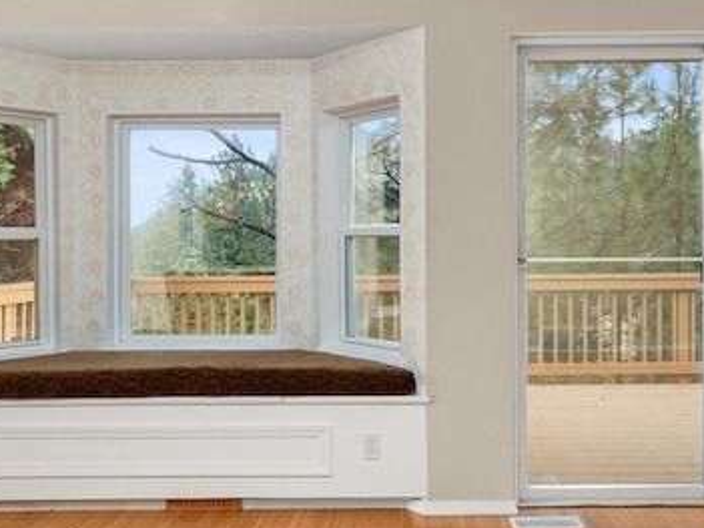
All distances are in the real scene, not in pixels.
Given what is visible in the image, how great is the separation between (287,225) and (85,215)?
106 cm

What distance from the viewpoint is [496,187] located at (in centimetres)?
332

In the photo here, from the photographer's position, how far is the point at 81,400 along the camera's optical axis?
11.5ft

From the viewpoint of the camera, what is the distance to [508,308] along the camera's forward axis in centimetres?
335

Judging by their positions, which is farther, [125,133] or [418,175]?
[125,133]

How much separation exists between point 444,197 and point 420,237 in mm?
205

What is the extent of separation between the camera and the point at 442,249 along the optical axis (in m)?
3.36

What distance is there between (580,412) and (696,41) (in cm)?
172

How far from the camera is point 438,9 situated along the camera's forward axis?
3.33 metres

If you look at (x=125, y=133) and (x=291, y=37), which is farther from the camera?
(x=125, y=133)

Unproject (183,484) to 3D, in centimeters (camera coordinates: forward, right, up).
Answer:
(348, -73, -96)

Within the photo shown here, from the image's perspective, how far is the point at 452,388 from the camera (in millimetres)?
3374

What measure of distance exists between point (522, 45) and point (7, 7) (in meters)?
2.25

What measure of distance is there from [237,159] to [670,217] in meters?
2.19

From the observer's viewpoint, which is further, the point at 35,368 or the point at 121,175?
the point at 121,175

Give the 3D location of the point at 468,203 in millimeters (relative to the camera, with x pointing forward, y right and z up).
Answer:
(3339, 505, 261)

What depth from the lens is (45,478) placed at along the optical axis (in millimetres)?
3502

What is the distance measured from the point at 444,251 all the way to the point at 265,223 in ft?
3.84

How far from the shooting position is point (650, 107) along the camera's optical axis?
3375 mm

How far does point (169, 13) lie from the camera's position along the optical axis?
3.42 m

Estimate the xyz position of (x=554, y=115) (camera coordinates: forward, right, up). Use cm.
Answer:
(342, 91, 66)
